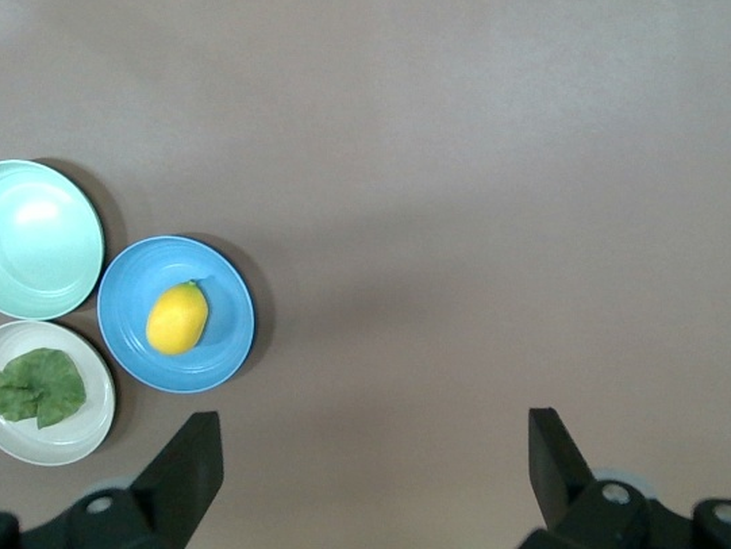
Input: Planning a pinch grasp: is the blue plate at x=157, y=264 narrower than the 0.5 m finger gap?
Output: yes
Input: What is the longest dimension of the lemon? I need it in meters.
Output: 0.087
Input: width of the lemon? I need it in meters.
Output: 0.060
Input: I'd like the distance from the camera to the mint-green plate at x=39, y=241. I need it in meters.
Output: 0.668
